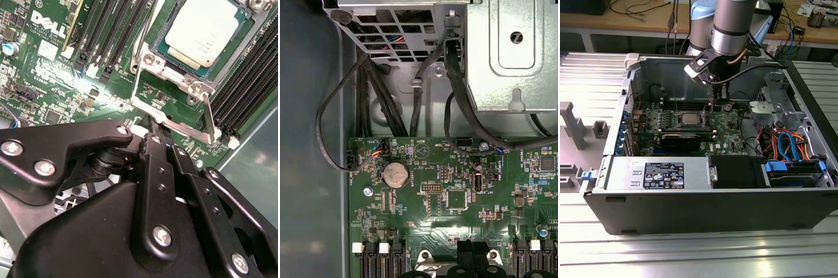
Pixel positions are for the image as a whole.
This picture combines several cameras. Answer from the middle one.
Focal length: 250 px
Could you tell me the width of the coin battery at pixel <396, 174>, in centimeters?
~2.1 centimeters.
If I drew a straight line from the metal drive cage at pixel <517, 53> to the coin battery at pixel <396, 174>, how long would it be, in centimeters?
~12.8 centimeters.
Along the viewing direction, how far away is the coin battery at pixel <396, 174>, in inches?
~7.9 inches.
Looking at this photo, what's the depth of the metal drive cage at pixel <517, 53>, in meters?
~0.123 meters.
